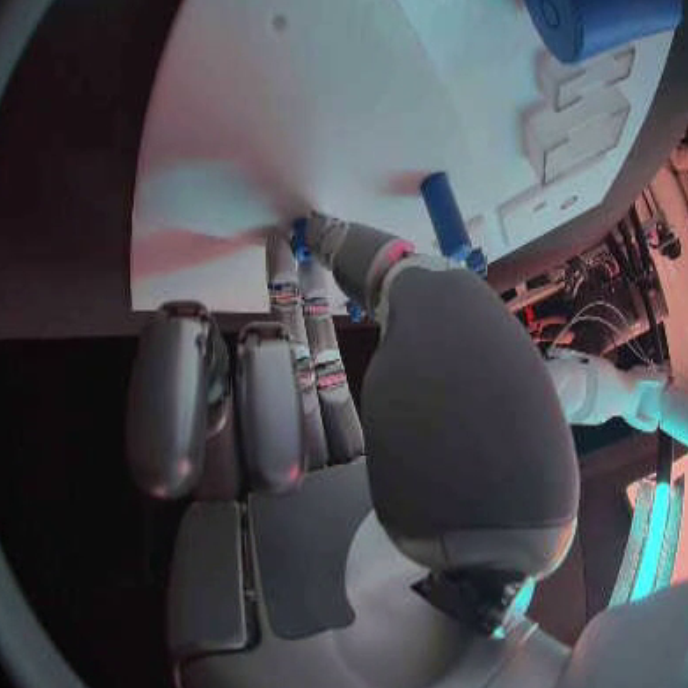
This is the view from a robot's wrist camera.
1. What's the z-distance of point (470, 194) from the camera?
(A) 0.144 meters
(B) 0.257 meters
A
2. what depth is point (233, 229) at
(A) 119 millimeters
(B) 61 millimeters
A
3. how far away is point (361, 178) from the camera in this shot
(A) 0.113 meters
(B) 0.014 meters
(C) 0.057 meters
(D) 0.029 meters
A
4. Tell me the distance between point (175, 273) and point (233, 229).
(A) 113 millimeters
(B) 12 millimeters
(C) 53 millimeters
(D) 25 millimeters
C
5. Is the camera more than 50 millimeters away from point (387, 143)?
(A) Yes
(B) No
A
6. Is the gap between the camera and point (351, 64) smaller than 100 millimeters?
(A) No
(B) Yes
B
